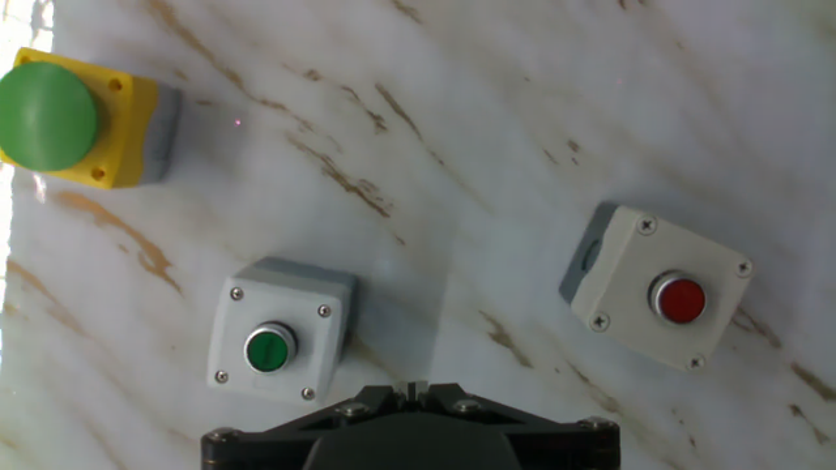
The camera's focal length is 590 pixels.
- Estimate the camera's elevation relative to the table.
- 412 mm
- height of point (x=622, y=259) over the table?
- 82 mm
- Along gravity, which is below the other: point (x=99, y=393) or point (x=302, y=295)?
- point (x=99, y=393)
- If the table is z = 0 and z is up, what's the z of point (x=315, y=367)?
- 72 mm
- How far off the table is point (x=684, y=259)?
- 82 mm
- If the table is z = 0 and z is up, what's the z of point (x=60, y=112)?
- 87 mm
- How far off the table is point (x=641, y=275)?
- 82 mm
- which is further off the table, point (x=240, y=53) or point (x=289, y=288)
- point (x=289, y=288)
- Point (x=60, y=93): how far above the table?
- 86 mm
